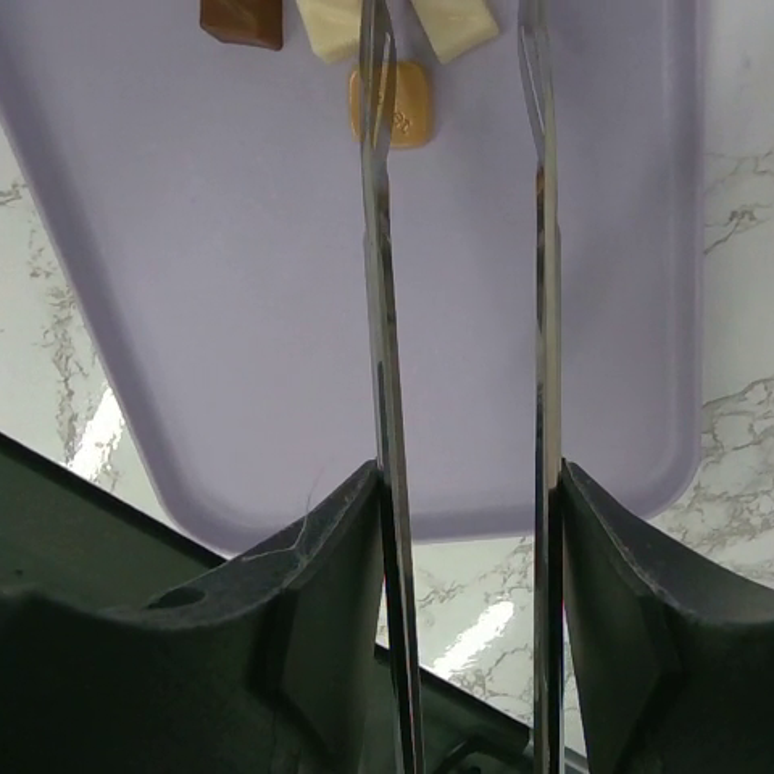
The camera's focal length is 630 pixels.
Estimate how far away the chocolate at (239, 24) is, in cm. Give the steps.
Real size ≈ 2.3 cm
Opposite edges: (200, 24), (281, 24)
Size in the image = 281 − 200 = 81 px
Distance = focal length × real size ÷ size in the image = 630 × 2.3 ÷ 81 = 17.9 cm
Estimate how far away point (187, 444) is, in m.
0.262
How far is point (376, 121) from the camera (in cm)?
20.1
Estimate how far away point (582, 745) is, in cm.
32.2
